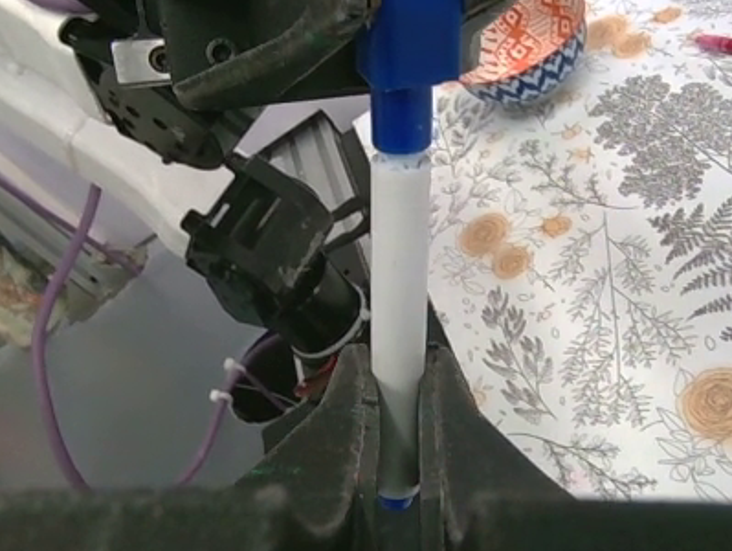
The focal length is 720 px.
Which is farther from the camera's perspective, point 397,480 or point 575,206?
point 575,206

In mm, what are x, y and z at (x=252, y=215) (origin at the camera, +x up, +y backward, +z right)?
(35, -431, -67)

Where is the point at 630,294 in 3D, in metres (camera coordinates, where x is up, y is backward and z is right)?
(-0.011, -0.414, 0.155)

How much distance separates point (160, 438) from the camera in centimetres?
57.8

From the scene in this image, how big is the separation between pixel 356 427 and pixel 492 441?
0.019 m

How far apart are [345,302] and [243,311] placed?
72 millimetres

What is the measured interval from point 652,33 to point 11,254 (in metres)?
0.653

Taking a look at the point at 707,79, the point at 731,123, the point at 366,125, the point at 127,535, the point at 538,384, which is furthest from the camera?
the point at 366,125

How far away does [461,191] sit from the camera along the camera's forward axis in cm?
56.0

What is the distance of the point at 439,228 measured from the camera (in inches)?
21.51

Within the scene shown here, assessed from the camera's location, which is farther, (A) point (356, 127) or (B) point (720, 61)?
(A) point (356, 127)

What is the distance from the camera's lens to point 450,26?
3.62 inches

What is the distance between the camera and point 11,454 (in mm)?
687

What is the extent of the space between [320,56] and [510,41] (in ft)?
1.793

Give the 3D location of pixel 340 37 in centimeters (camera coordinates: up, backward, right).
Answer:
(3.0, -9.2, -0.3)

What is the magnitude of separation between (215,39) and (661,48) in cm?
48.2

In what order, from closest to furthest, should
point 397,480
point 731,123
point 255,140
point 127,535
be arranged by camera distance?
point 127,535, point 397,480, point 731,123, point 255,140

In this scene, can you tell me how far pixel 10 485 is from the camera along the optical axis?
2.151 feet

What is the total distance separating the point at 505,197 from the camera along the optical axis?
1.732 ft

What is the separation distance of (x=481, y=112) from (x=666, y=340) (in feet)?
0.977

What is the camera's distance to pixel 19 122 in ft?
1.376

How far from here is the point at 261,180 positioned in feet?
1.432

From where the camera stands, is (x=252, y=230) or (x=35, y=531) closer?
(x=35, y=531)
